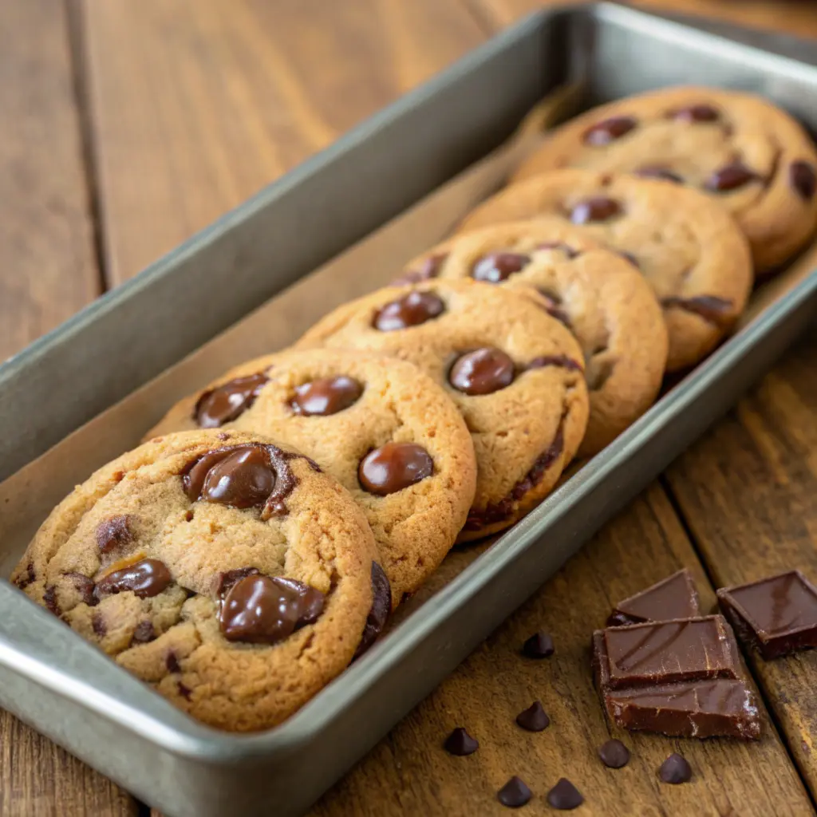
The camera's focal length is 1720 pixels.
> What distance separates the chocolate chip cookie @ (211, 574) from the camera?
33.5 centimeters
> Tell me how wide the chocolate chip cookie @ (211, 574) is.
6.9 centimeters
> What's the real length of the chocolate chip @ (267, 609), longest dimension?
2.0 centimeters
